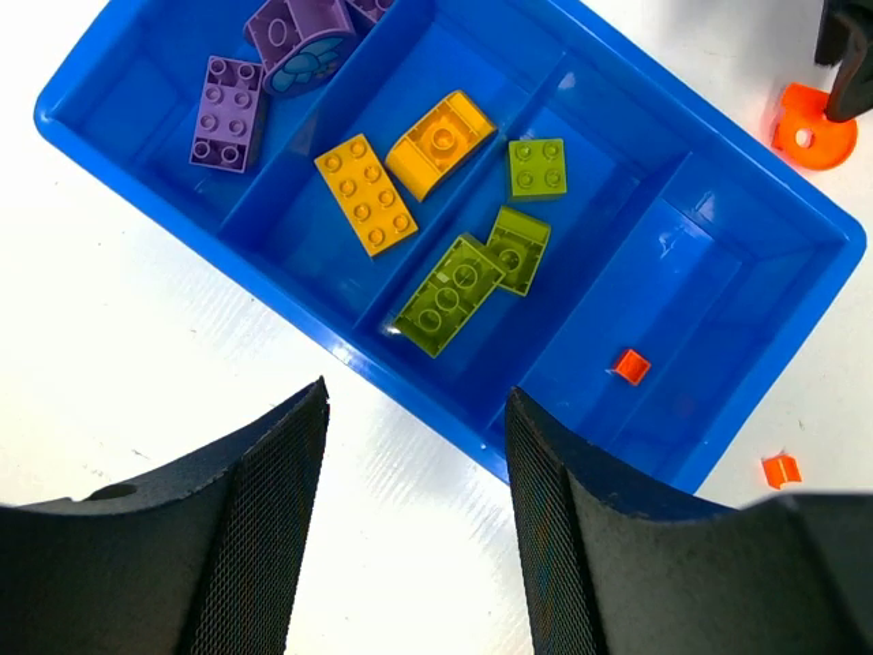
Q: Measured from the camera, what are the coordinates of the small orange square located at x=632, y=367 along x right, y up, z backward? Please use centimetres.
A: (11.9, -2.2, -32.1)
